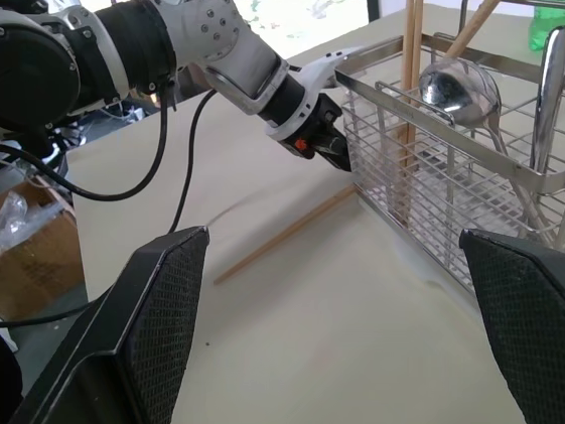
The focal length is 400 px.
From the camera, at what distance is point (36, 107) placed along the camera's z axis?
9.19 inches

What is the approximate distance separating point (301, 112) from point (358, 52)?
0.233 feet

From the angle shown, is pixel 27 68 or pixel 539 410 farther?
pixel 27 68

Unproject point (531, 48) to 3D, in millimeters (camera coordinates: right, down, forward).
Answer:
(367, -241, 587)

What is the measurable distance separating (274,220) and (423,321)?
181 mm

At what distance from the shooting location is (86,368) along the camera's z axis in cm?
5.4

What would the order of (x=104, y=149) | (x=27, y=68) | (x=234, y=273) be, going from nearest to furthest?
1. (x=27, y=68)
2. (x=234, y=273)
3. (x=104, y=149)

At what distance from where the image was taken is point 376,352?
0.27 metres

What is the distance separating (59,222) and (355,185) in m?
1.16

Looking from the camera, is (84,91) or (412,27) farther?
(412,27)

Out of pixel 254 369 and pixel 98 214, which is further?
pixel 98 214

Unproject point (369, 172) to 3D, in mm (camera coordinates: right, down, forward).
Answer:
(83, -38, 384)

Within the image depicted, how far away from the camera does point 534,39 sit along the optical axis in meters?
0.58

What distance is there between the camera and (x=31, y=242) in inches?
48.34

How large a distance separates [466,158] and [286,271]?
0.593ft

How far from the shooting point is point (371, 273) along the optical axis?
330 millimetres

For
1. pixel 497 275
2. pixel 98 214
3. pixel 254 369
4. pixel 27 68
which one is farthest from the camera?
pixel 98 214

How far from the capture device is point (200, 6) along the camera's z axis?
29.2 cm

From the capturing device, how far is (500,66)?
0.25 m

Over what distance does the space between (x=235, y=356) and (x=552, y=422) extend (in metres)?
0.26

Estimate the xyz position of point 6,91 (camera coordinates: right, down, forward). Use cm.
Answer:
(-15.8, -6.9, 22.0)

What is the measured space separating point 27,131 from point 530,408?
278 mm

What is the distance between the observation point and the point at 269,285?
1.132ft
